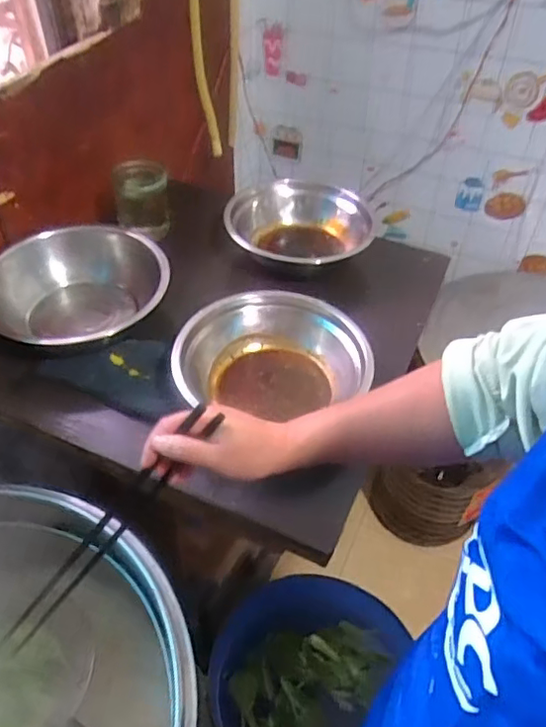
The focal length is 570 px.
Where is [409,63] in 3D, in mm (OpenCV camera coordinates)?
(296, -648, 1241)

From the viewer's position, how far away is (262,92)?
1.451 metres

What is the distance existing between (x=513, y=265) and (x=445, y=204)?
23.0 cm

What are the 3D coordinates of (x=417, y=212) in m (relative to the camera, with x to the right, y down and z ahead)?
(0.377, -0.394, 1.497)

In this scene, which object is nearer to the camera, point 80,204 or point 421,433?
point 421,433

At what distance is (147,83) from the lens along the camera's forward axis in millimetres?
1012

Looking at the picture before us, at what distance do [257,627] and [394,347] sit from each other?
61.5 centimetres

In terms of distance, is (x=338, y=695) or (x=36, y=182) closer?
(x=36, y=182)

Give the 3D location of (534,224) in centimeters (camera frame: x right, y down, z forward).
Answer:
(61.3, -32.7, 135.3)

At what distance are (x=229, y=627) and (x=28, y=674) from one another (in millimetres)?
468

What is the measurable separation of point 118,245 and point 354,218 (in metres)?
0.400

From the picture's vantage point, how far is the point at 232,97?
4.420 ft

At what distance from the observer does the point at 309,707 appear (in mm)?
1038

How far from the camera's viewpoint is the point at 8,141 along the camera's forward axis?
0.769 metres

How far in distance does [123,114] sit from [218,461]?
780mm

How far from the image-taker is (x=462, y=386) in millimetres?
442

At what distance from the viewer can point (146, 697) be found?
2.458 feet

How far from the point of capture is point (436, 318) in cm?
136.9

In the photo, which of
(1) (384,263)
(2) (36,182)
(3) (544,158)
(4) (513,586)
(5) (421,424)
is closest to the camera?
(4) (513,586)

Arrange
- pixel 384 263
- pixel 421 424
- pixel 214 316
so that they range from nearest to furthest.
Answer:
1. pixel 421 424
2. pixel 214 316
3. pixel 384 263

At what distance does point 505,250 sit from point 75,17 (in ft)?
3.655

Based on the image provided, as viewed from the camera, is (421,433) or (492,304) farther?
(492,304)

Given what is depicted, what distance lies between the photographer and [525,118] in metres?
1.197
